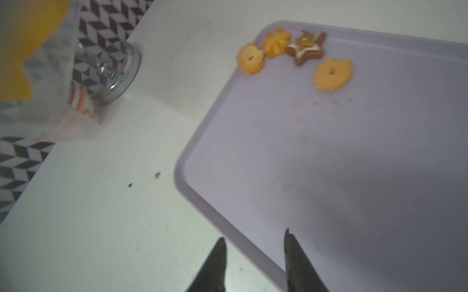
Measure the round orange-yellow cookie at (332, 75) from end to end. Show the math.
Actual size ≈ 3.8 cm
Opposite edges: (332, 91), (333, 59)
Size in pixels = √((333 − 332)² + (91 − 59)²) = 32 px
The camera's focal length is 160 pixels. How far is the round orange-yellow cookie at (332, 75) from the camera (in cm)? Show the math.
Distance = focal length × actual size / size in pixels = 160 × 3.8 / 32 = 19.0 cm
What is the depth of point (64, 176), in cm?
32.6
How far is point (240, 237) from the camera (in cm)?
17.8
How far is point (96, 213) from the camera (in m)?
0.267
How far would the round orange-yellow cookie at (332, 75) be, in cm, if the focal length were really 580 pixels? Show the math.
Distance = focal length × actual size / size in pixels = 580 × 3.8 / 32 = 68.9 cm
